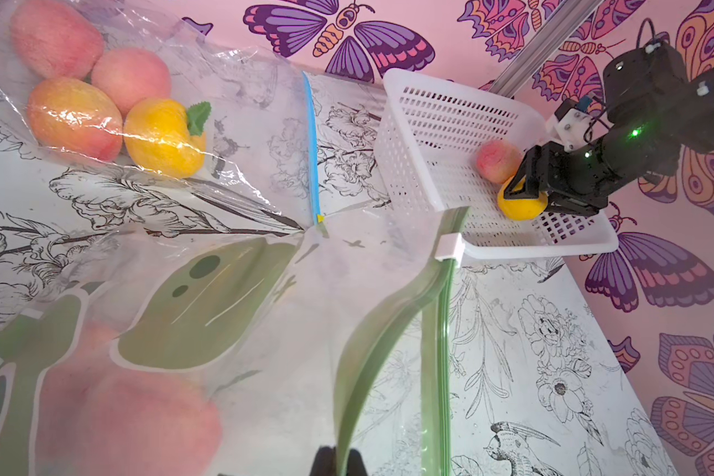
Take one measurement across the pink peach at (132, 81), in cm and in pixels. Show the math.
Real span ~ 5.3 cm
Opposite edges: (118, 49), (140, 100)
Apparent span = sqrt((140 - 118)**2 + (100 - 49)**2) = 56 px
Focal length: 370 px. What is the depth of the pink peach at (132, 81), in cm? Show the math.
Distance = focal length * real span / apparent span = 370 * 5.3 / 56 = 35.0 cm
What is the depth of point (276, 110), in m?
0.506
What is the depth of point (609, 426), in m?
0.513
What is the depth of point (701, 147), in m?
0.354
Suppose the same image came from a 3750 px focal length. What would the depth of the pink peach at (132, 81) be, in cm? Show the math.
Distance = focal length * real span / apparent span = 3750 * 5.3 / 56 = 354.9 cm
